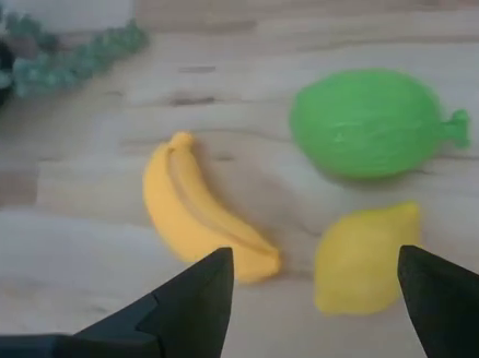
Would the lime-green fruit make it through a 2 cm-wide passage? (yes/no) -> no
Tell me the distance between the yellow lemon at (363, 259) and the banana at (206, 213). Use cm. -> 8.0
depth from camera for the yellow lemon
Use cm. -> 14.7
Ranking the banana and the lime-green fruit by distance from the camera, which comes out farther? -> banana
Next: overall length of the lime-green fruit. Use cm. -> 8.0
